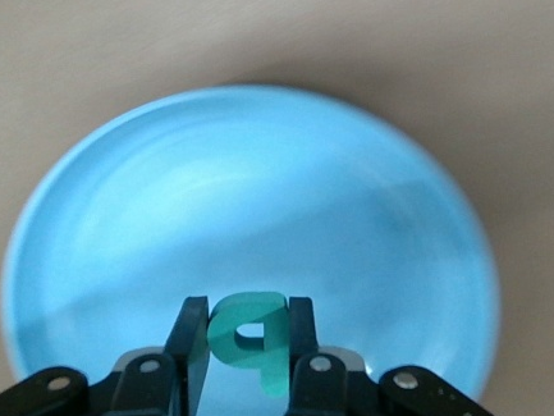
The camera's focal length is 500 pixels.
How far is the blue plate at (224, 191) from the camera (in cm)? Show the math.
Real size ≈ 18.2 cm
Edge pixels: (16, 227), (487, 246)
Size in pixels = √((487 - 16)² + (246 - 227)²) = 471 px
Distance from the camera = focal length · real size / size in pixels = 500 · 18.2 / 471 = 19.3 cm
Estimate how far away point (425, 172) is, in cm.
18.3
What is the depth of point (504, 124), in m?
0.203
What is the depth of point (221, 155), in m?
0.198
